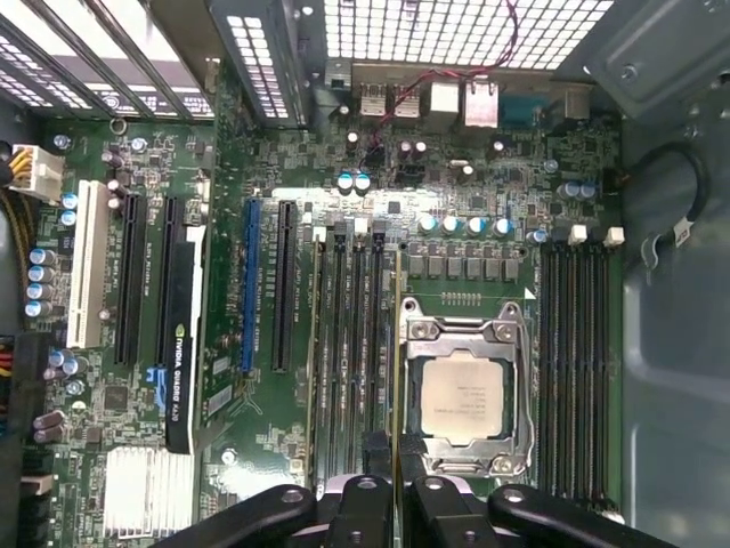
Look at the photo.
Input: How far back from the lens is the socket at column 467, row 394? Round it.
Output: About 0.24m
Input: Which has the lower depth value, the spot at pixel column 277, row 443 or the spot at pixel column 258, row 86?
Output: The spot at pixel column 258, row 86
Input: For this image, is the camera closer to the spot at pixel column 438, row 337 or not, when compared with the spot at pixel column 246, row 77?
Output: No
